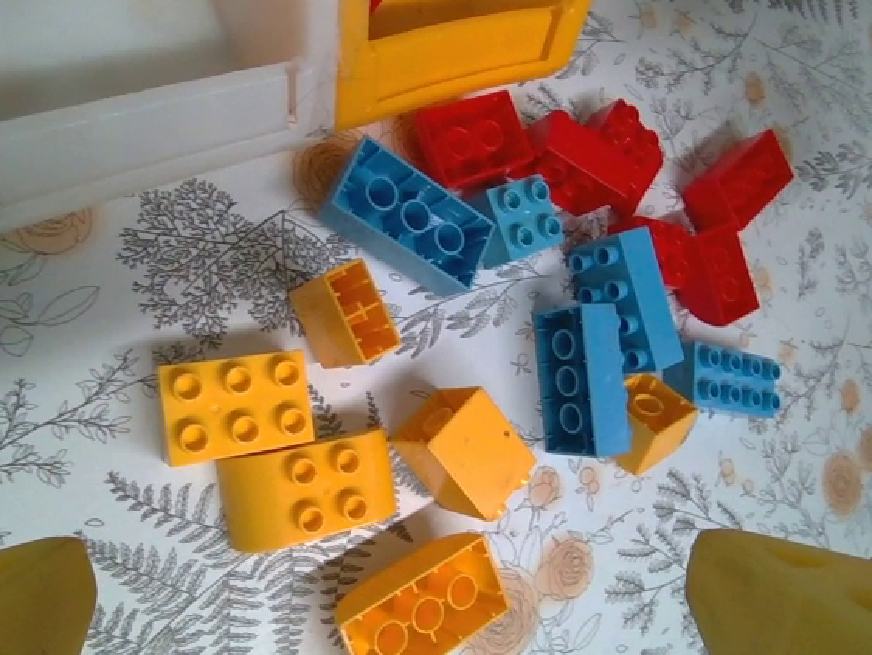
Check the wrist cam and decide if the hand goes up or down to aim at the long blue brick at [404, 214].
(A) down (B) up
B
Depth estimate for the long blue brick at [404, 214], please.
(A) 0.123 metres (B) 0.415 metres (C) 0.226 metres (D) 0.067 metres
C
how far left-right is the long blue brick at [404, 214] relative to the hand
right 0.006 metres
